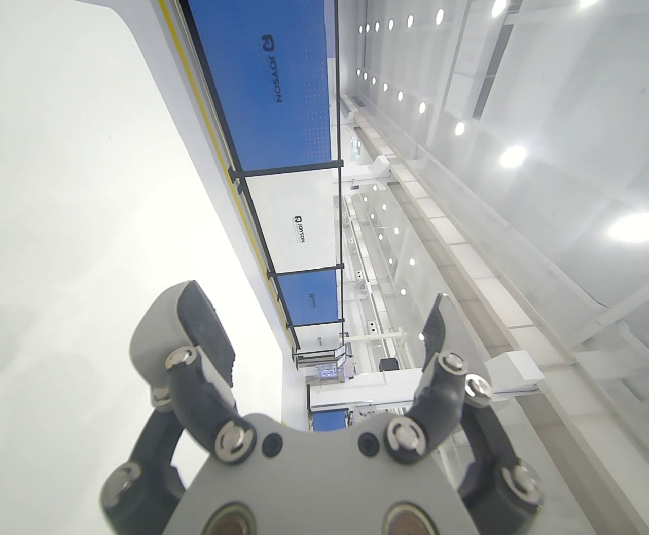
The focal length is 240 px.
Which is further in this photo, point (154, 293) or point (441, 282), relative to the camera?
point (441, 282)

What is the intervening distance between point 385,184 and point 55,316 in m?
5.874

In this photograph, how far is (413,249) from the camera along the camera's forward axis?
486.1cm

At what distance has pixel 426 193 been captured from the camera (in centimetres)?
441.0

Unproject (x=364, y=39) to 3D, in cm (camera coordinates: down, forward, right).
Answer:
(-617.3, 572.8, 114.5)

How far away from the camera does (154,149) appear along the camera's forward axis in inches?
11.75

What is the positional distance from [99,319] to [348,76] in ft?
28.213

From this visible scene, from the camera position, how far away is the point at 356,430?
0.060m

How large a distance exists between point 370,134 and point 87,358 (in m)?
7.006

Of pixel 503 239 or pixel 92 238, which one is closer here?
pixel 92 238

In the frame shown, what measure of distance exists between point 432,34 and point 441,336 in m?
5.578

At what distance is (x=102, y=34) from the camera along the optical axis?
22.2 cm

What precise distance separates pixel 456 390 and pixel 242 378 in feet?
1.829

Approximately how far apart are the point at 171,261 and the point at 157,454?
0.310 metres

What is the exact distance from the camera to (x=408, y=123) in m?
4.685

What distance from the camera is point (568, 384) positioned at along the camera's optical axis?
2223 mm

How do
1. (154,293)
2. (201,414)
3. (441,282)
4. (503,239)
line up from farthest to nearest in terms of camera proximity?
(441,282) → (503,239) → (154,293) → (201,414)

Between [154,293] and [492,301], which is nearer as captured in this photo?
[154,293]

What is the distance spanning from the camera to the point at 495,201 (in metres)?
2.979

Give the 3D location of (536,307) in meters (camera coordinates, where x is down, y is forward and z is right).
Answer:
(0.297, 2.619, 2.509)

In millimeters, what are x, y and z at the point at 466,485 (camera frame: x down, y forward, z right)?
(61, 67, 44)

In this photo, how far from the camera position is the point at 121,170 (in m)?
0.247

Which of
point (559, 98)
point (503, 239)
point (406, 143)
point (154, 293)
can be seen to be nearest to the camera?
point (154, 293)
